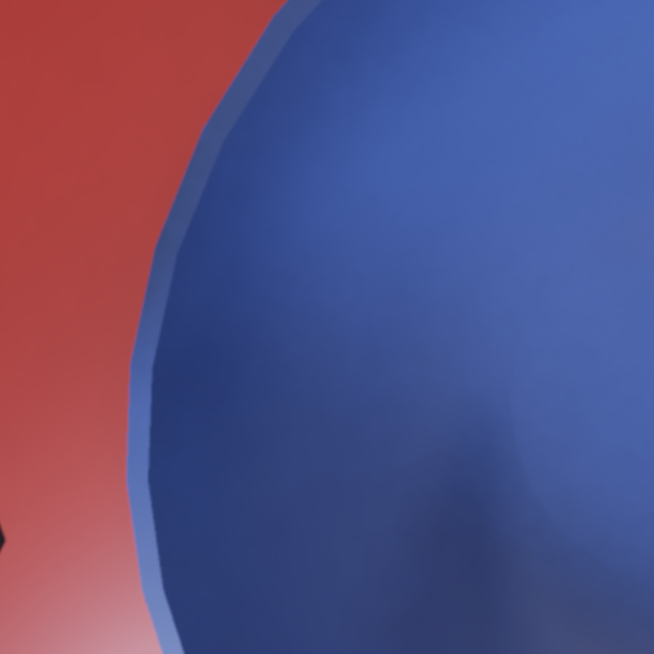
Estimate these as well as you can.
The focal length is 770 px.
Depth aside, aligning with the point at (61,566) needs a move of 63 millimeters left and 65 millimeters down.
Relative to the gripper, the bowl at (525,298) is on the right.
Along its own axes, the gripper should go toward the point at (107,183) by 49 millimeters left and 9 millimeters up.
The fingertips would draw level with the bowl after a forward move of 55 millimeters.
